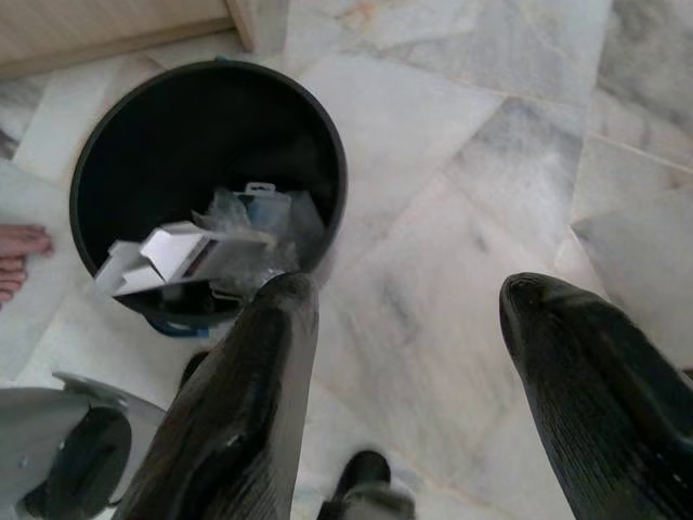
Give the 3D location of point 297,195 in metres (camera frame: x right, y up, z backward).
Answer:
(-0.070, 0.084, -0.635)

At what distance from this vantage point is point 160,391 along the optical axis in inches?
25.99

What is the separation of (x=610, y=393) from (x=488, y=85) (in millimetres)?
759

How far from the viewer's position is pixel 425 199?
701mm

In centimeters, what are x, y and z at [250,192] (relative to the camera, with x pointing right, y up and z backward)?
(-13.5, 8.7, -62.5)

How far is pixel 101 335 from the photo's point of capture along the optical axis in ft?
2.246

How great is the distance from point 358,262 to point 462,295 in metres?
0.166

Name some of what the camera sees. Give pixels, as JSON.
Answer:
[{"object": "bin", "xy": [205, 161]}]

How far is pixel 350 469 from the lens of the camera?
607 mm

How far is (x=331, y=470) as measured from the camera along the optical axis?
2.051 ft

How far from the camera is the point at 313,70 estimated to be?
0.753 meters

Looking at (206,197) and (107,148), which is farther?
(206,197)

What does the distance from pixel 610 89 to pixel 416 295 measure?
1.523 feet

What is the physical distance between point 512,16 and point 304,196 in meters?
0.486

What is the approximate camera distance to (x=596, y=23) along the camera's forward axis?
2.403 ft

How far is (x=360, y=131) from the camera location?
726 mm
